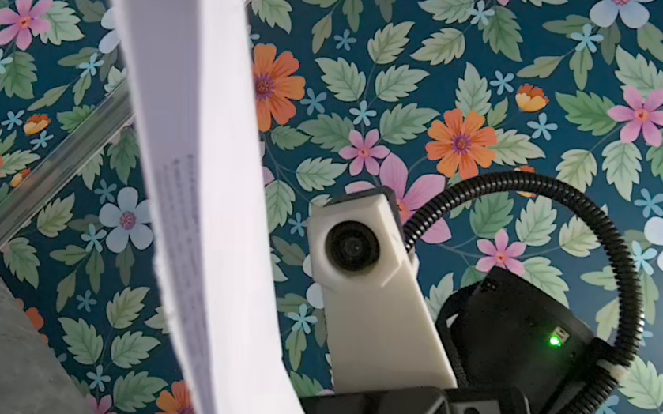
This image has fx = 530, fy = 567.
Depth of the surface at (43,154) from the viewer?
68.6 cm.
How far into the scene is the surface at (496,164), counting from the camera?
74.9 cm.
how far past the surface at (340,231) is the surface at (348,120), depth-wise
54.6 cm.
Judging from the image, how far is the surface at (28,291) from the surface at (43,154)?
18.5 cm.
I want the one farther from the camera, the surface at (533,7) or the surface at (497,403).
The surface at (533,7).
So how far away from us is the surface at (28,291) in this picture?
70.2 cm.
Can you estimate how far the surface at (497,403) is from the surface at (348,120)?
58.5 cm.
